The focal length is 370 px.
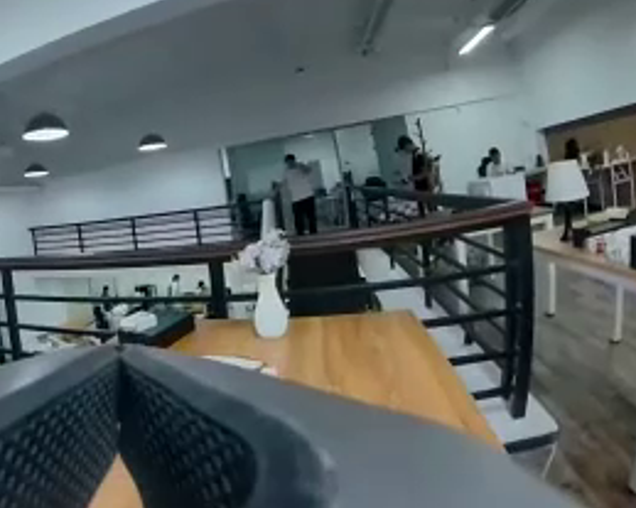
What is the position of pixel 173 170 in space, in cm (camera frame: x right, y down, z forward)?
(-242.2, -142.4, 605.8)

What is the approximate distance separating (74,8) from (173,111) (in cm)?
477.8

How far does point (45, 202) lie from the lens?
226.42 inches

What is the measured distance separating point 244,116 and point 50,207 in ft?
13.652

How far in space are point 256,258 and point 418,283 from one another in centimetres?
79.4

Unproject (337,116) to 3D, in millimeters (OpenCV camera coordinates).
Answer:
(413, -2151, 6063)

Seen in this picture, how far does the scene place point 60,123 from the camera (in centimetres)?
301.2

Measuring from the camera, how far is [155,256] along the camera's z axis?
5.268 ft

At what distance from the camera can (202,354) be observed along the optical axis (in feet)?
3.588

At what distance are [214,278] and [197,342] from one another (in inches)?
18.35

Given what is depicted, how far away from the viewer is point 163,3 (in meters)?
1.361

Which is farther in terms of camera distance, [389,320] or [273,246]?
[389,320]

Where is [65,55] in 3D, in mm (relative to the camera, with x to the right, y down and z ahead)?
(-1282, -1080, 1486)

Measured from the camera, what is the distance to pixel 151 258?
1.604 m

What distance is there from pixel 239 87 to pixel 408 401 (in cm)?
597.6

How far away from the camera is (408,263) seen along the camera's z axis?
13.451ft

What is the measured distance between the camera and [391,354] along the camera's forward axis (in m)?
1.065

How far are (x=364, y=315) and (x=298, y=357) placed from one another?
0.362 m

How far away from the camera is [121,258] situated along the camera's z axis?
161.4 centimetres
